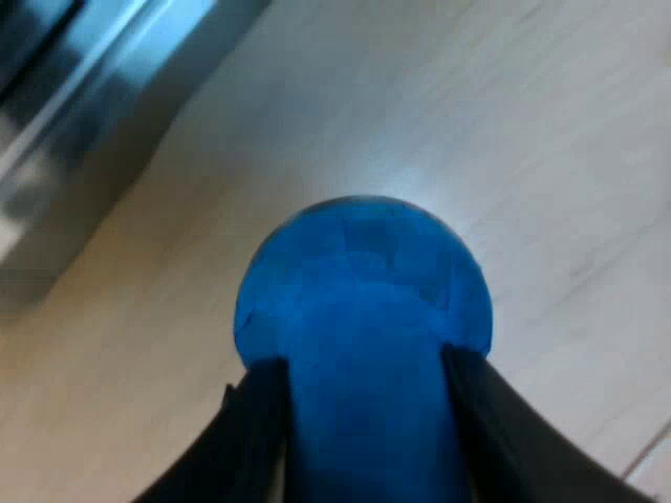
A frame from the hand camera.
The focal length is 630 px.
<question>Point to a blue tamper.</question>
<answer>column 362, row 283</answer>
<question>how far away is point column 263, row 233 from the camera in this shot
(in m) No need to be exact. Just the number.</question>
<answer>0.26</answer>
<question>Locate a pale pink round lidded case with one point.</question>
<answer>Not in this picture.</answer>
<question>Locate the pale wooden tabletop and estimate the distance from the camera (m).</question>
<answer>column 524, row 126, 0.27 metres</answer>
